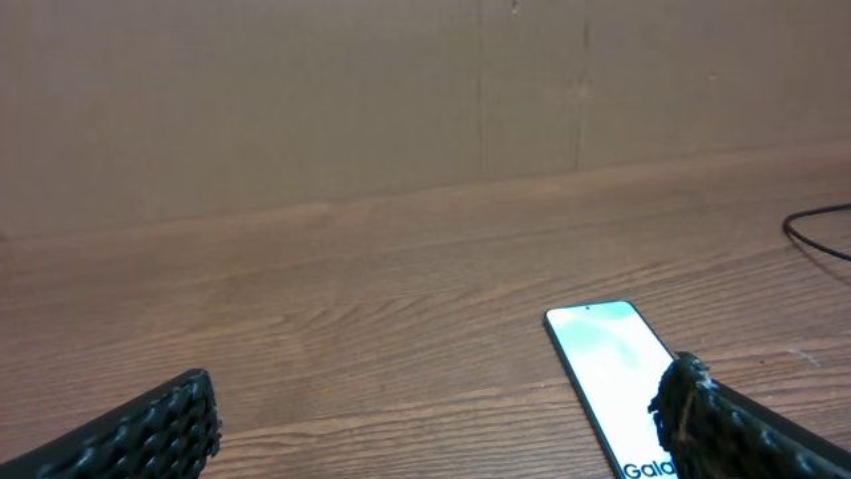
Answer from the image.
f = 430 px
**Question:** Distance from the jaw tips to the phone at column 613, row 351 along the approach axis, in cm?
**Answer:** 17.7 centimeters

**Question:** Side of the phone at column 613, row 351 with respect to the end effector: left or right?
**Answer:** right

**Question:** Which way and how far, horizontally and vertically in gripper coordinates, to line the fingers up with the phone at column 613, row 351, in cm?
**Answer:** right 13.7 centimeters; down 14.0 centimeters

